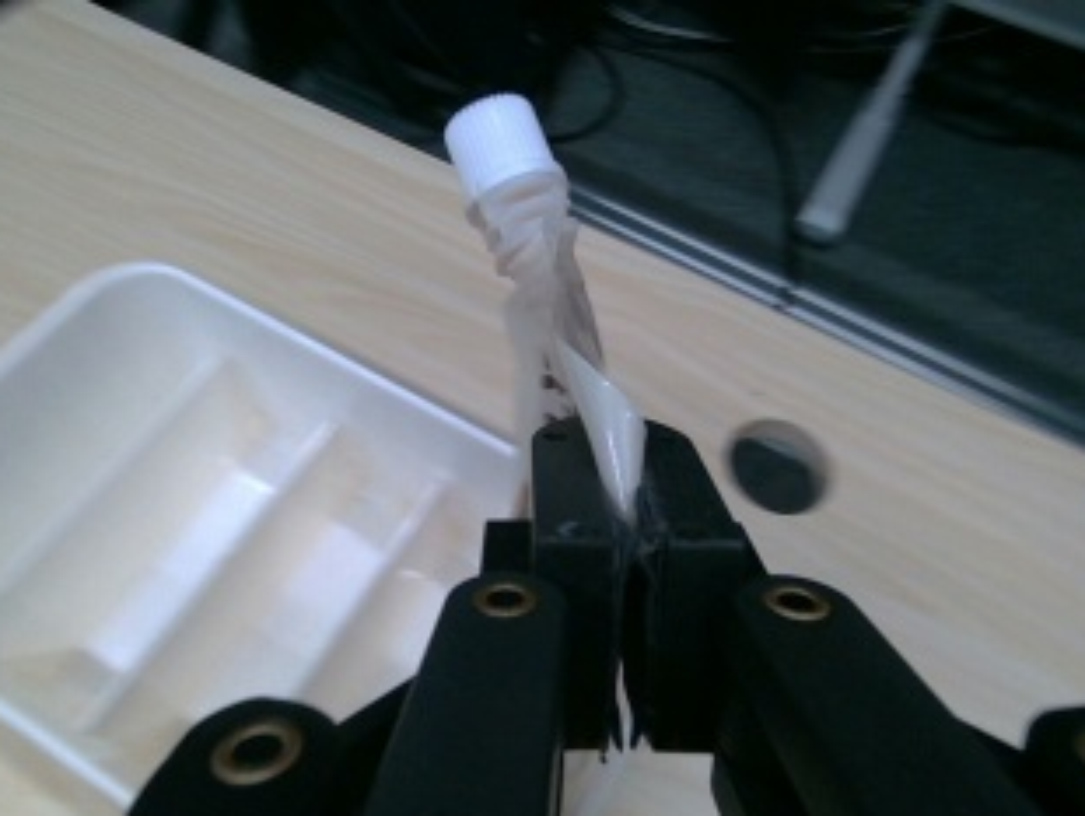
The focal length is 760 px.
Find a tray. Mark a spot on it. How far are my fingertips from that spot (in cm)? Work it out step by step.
Where the fingertips would meet: at (587, 464), depth ≈ 11.2 cm
Tray: at (50, 400), depth ≈ 26.3 cm
Forward = object depth − fingertip depth = 26.3 − 11.2 = 15.1 cm
Right of the fingertips ≈ -17.5 cm
Down from the fingertips ≈ -1.3 cm
Straight-line distance = √(forward² + right² + down²) = √(15.1² + (-17.5)² + (-1.3)²) = 23.2 cm
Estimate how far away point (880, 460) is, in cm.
35.2
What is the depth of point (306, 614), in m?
0.302
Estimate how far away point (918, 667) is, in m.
0.306
